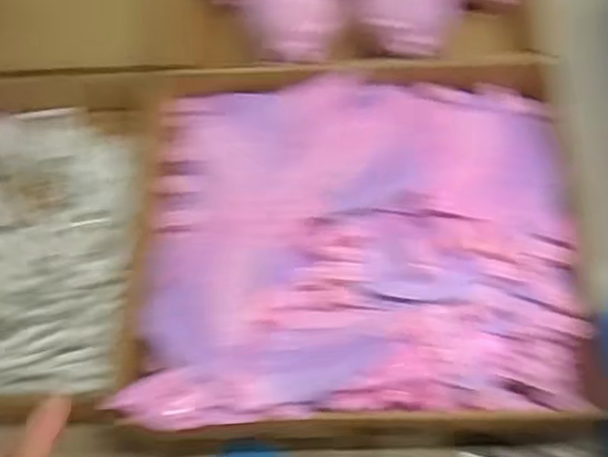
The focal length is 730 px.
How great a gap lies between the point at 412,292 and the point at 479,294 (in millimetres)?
57

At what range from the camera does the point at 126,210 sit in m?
0.715

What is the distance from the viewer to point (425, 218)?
2.072 feet

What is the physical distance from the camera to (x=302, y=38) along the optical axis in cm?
75.0

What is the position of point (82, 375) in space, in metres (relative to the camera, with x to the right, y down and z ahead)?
(-0.188, 0.128, 0.628)

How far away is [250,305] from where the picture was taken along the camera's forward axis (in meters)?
0.612

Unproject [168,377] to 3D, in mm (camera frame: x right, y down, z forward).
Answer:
(-107, 121, 583)

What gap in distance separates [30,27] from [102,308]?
39.4 centimetres

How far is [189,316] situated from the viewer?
620 millimetres

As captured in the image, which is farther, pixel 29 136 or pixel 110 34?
pixel 110 34

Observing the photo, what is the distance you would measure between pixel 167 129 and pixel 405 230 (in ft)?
0.881

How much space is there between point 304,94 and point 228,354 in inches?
10.75

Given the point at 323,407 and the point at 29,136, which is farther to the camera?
the point at 29,136

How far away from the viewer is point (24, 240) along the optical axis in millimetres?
719

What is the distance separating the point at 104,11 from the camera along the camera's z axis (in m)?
0.901

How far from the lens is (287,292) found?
611mm

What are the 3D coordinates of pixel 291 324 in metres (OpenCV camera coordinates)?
(-0.009, 0.080, 0.595)

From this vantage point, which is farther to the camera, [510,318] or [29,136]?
[29,136]

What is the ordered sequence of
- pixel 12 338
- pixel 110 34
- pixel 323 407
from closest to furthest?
pixel 323 407 < pixel 12 338 < pixel 110 34

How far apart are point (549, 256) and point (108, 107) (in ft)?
1.560

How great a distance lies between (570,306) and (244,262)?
0.278 meters

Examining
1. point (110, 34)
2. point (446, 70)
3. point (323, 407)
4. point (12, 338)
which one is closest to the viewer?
point (323, 407)

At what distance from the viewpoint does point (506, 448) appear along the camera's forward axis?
58.6 centimetres
